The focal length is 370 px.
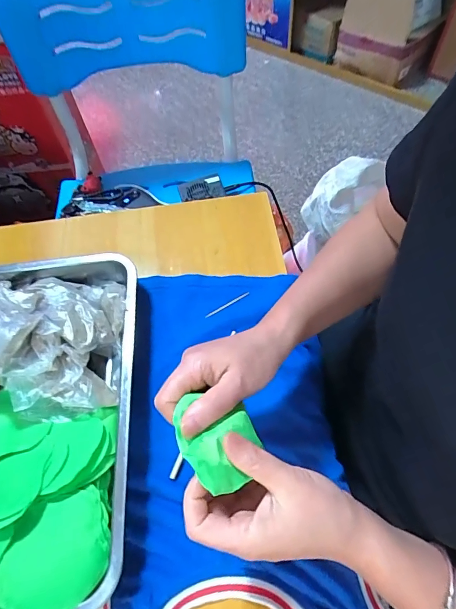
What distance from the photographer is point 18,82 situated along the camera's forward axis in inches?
35.91

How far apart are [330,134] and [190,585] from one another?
213.8 centimetres

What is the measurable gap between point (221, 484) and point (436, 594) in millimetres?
147

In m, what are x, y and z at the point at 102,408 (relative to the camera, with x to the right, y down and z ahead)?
(-0.129, 0.107, 0.386)

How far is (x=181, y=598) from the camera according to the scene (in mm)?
313

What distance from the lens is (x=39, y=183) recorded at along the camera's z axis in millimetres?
1077

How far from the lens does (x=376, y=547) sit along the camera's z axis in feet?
0.777

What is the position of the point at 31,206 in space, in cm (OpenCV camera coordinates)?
(-60.8, -30.2, 116.0)

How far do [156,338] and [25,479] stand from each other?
186 millimetres

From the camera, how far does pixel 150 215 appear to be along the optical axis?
56.7cm

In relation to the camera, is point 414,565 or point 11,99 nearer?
point 414,565

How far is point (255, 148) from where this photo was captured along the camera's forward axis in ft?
5.409

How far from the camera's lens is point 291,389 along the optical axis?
40.0 centimetres

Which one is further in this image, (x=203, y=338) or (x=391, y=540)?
(x=203, y=338)

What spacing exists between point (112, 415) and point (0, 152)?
3.193 feet

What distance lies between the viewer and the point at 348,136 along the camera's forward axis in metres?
2.019

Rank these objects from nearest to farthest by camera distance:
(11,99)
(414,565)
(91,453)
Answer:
(414,565), (91,453), (11,99)

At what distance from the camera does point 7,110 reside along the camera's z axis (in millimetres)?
946

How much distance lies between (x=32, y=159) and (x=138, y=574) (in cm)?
105.3

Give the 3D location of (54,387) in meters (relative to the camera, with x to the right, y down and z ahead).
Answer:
(-0.179, 0.085, 0.386)

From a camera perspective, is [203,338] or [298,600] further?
[203,338]

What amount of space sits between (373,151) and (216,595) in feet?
6.463

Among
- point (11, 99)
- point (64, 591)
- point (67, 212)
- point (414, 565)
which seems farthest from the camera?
point (11, 99)
